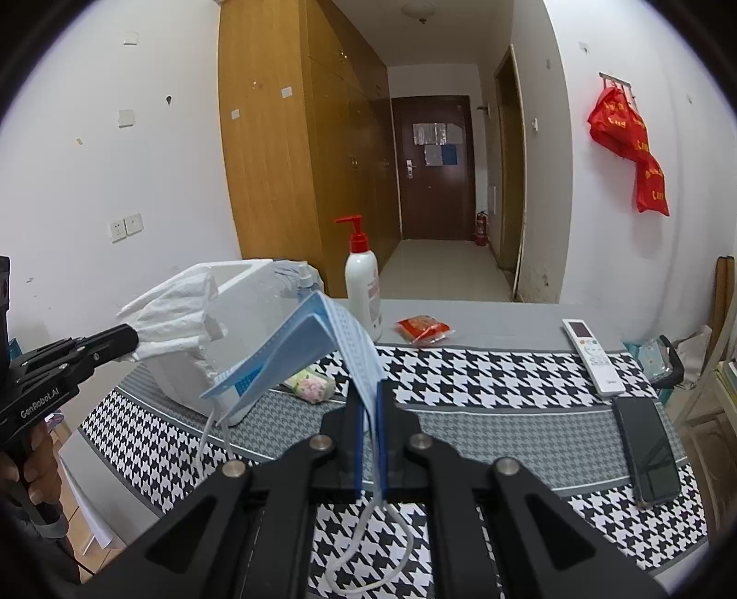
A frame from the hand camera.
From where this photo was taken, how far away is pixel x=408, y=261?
121.7 in, roughly.
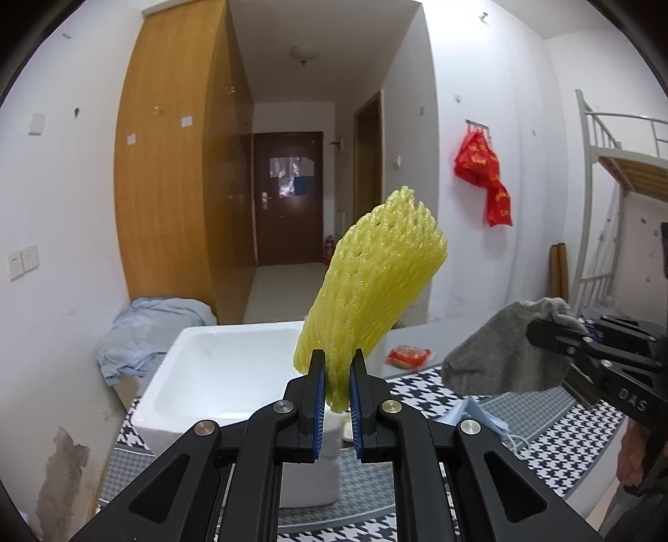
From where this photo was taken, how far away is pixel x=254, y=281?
126.1 in, roughly.
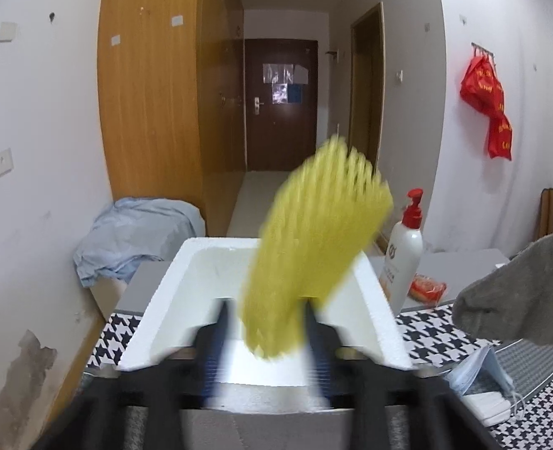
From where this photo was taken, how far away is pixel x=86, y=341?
36.9 in, roughly.
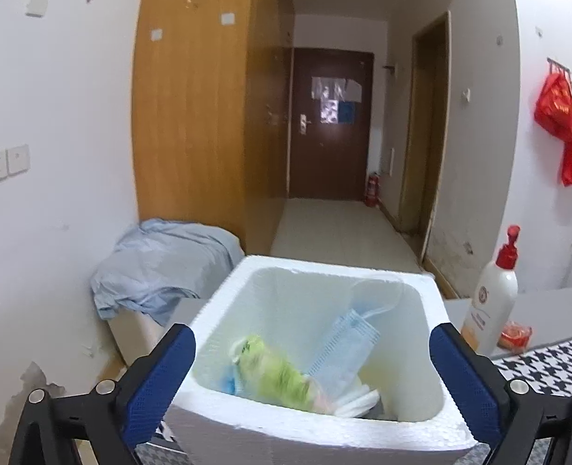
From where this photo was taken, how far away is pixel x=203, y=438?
5.1 in, roughly.
